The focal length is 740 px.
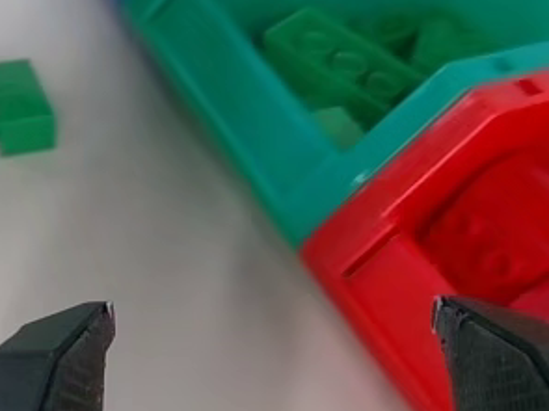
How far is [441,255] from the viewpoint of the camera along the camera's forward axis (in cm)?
19.9

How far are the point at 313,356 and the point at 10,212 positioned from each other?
0.105 meters

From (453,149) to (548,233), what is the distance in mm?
34

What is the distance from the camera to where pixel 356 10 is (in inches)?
12.35

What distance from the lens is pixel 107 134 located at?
0.854 feet

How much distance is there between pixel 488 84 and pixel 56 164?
140 millimetres

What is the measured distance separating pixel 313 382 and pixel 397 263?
0.150 feet

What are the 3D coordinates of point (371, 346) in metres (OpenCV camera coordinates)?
(0.025, 0.037, 0.192)

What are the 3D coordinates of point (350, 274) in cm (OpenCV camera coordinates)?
(2.0, 1.8, 19.6)

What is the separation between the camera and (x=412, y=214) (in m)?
0.195

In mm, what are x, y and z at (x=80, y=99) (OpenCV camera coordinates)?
(-71, -39, 270)

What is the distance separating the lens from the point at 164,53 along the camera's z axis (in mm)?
250

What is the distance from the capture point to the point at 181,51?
24.8 centimetres

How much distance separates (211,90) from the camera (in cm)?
23.9

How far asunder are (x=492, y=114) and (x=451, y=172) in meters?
0.018

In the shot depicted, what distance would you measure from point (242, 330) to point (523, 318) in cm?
13.4

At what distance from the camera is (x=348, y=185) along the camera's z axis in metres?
0.198

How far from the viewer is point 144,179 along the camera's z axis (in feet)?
0.820
